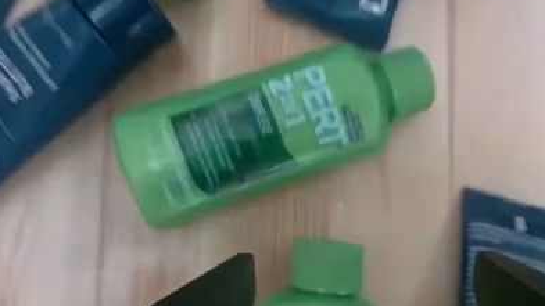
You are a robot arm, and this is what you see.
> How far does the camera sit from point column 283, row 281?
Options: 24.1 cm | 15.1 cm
15.1 cm
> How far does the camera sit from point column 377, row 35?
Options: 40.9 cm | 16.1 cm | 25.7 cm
16.1 cm
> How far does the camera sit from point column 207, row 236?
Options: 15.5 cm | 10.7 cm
15.5 cm
